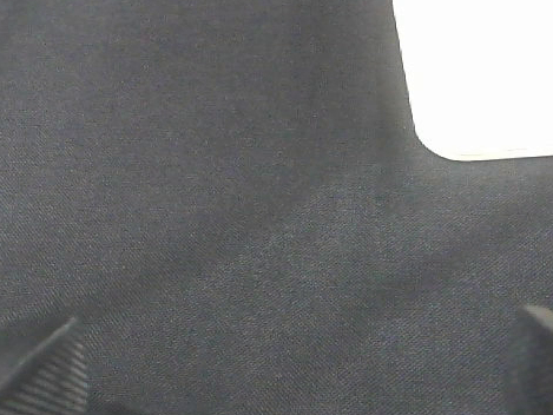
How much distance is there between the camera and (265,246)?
1.248ft

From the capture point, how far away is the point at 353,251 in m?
0.374

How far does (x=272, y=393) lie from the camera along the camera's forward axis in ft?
1.083

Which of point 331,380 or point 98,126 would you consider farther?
point 98,126

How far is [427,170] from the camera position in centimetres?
40.3

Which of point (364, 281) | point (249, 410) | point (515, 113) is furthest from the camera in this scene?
point (515, 113)

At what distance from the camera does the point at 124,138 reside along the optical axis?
438mm

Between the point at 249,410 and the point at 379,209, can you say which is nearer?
the point at 249,410

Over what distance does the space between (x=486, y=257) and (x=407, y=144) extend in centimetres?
9.9

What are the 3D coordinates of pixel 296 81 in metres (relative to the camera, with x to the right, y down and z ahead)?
(0.016, -0.098, 0.457)

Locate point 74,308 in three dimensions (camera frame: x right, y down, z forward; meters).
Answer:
(-0.123, 0.062, 0.367)

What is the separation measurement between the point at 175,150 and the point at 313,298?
15.4 cm

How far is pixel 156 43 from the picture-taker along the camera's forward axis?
19.38 inches

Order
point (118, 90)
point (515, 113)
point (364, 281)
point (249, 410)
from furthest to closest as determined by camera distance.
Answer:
1. point (118, 90)
2. point (515, 113)
3. point (364, 281)
4. point (249, 410)

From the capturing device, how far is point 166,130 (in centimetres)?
44.0

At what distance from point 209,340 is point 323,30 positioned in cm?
27.5

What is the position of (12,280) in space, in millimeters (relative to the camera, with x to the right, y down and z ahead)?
(-167, 46, 381)

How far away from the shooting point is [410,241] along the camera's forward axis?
37.5 cm

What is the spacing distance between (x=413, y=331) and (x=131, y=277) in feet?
0.578

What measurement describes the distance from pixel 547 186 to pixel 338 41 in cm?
19.8

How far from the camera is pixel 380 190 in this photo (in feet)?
1.304

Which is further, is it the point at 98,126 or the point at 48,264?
the point at 98,126
